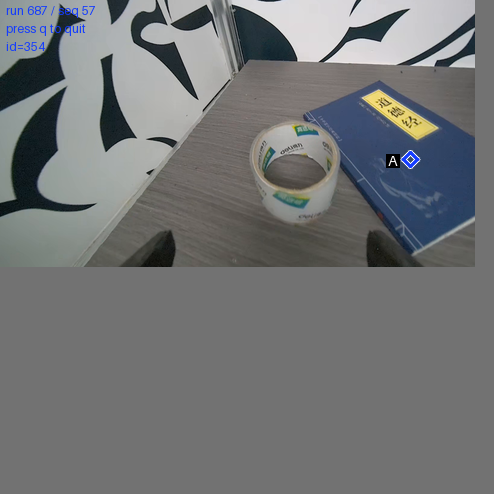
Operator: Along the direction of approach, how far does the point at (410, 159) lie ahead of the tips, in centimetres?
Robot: 11.3 centimetres.
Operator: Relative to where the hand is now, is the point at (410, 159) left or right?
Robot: Right.
